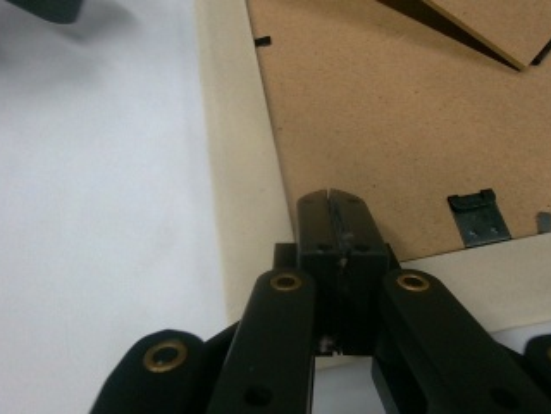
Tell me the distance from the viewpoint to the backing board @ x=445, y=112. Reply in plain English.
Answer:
Looking through the camera, the backing board @ x=445, y=112 is about 0.149 metres away.
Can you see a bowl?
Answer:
No
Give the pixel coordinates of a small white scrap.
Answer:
I can't find the small white scrap in this picture.
